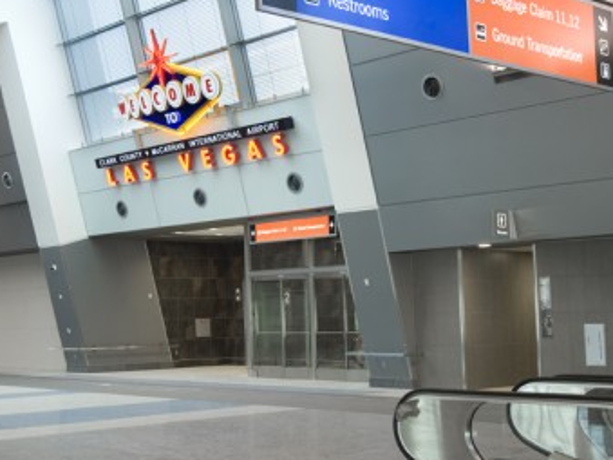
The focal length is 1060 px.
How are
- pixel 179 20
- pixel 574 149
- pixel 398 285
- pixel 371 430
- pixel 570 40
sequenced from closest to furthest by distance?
pixel 570 40 → pixel 371 430 → pixel 574 149 → pixel 398 285 → pixel 179 20

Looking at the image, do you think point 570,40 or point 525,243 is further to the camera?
point 525,243

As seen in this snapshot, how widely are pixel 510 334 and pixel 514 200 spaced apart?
442 cm

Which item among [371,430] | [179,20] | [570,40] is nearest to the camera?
[570,40]

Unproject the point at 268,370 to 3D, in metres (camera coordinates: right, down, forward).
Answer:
(-0.84, 3.10, 23.45)

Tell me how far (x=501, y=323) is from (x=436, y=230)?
10.7ft

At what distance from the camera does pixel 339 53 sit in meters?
18.0

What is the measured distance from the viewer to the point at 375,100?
17.8m

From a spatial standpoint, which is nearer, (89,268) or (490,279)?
(490,279)

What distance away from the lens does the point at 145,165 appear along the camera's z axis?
77.8 feet

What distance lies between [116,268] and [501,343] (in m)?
10.8

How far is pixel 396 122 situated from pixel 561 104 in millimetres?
3017

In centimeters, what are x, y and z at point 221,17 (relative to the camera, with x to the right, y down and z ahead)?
(-175, -439, 2173)

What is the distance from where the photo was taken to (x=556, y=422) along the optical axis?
7.97 m

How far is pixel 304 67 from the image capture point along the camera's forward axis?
20275 mm

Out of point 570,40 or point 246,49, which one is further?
point 246,49

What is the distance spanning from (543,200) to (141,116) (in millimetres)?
9956

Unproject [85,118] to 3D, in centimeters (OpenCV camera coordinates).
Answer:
(-542, -274, 2566)

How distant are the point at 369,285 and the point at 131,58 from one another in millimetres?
8658

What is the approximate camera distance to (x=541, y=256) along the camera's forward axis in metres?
18.1

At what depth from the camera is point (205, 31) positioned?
22344 millimetres

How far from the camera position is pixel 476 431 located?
8.43 meters

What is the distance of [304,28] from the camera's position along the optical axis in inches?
717
